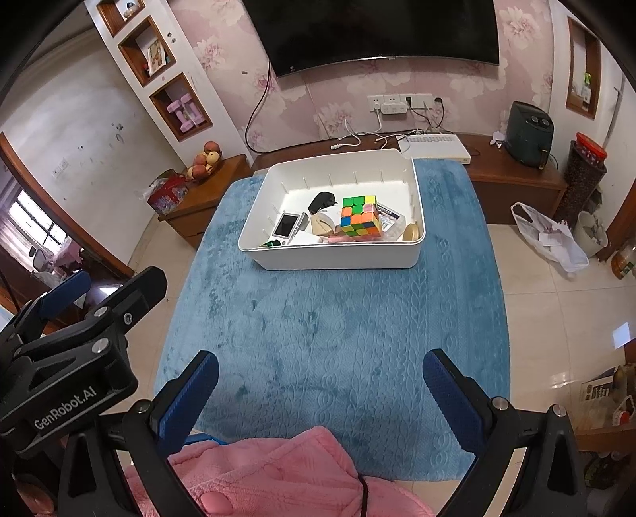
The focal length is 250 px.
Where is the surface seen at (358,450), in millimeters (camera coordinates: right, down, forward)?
(51, 233, 276)

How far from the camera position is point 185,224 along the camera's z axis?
119.1 centimetres

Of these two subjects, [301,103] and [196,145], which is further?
[196,145]

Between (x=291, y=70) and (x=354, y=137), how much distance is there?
0.496m

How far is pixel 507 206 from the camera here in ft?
3.030

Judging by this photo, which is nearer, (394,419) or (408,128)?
(394,419)

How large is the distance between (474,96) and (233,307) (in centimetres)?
138.0

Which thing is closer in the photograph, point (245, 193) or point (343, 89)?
point (245, 193)

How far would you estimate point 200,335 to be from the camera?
17.27 inches

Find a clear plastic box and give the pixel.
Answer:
(392, 223)

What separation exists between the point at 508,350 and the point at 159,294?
41.3 cm

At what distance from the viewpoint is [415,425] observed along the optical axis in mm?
274

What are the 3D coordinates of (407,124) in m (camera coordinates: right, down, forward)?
(0.446, -0.817, 1.034)

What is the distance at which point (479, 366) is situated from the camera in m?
0.284

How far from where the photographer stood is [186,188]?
1.118 meters

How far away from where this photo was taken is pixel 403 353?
32.9cm

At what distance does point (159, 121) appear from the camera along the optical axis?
3.097 ft

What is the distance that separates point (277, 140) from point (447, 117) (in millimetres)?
952
